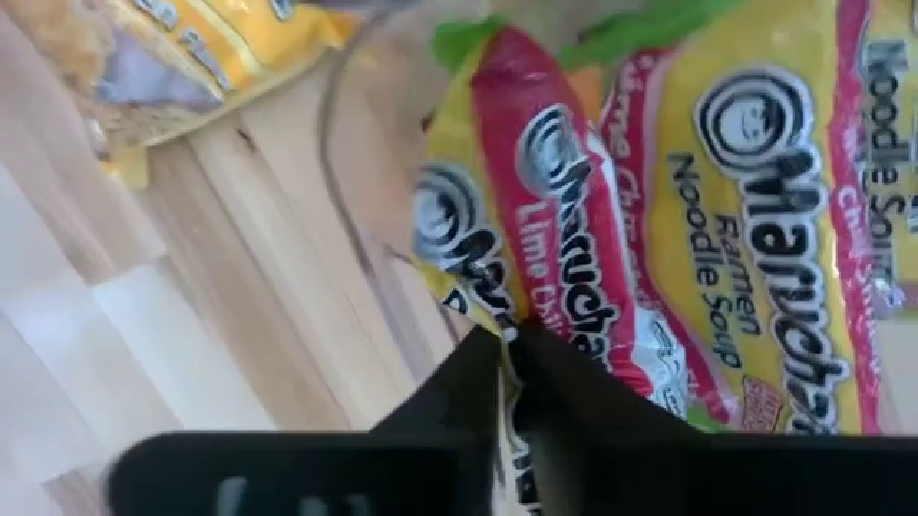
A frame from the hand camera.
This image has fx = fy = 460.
What move do the gripper fingers need, in their own frame, to reach the lime-chili Maruchan packet located at [575, 215], in cm? -> Right by 1 cm, up by 3 cm, back by 1 cm.
